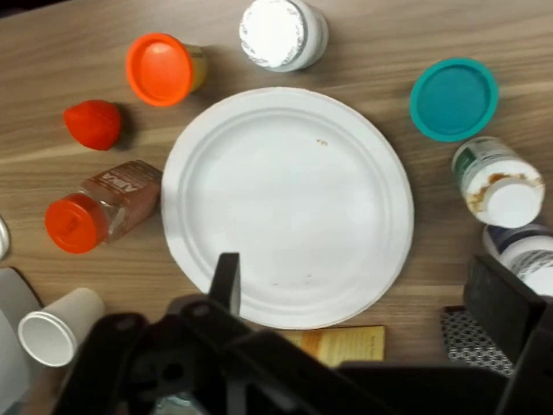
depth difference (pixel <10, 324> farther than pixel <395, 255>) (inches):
4.3
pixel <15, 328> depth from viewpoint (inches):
18.1
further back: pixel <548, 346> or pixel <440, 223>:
pixel <440, 223>
